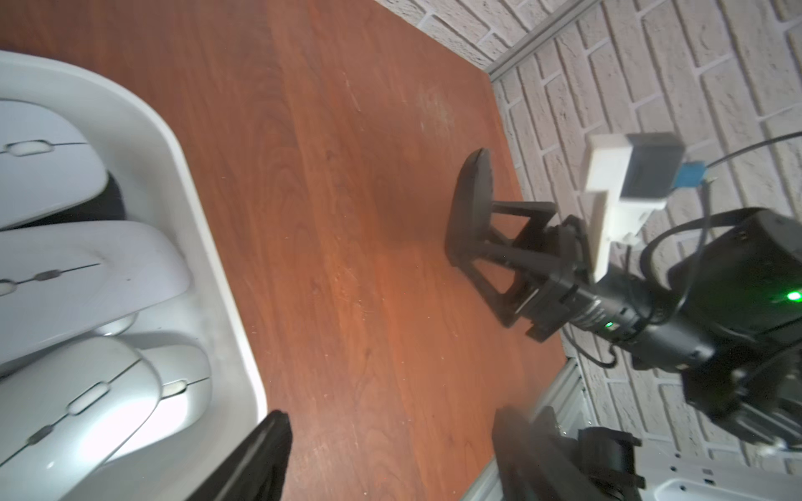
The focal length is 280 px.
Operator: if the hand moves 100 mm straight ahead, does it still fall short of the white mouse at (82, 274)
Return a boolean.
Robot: false
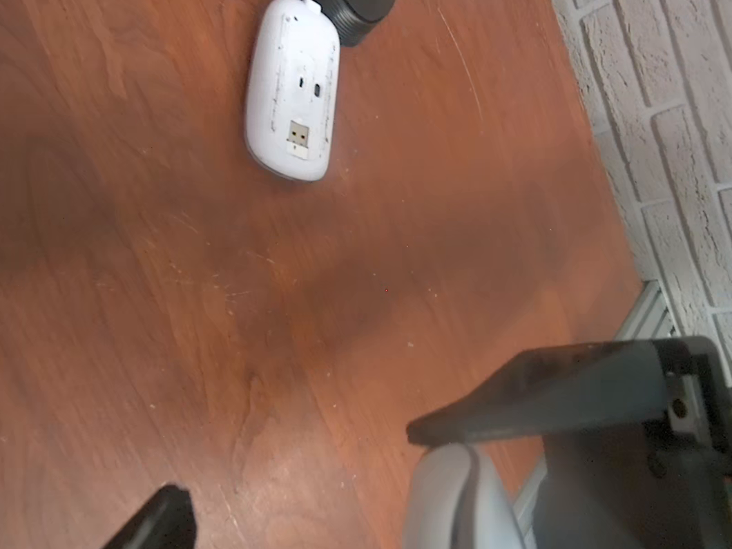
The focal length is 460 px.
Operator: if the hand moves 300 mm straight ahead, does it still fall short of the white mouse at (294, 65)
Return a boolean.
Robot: false
